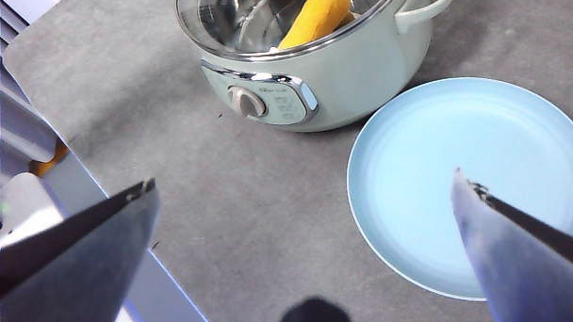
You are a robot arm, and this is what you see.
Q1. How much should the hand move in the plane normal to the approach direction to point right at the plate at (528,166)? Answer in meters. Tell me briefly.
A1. Go 0.188 meters to the right and 0.107 meters down.

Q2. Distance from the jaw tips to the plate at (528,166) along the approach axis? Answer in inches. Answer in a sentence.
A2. The forward offset of the plate at (528,166) from the gripper's fingertips along the tool axis is 8.1 inches.

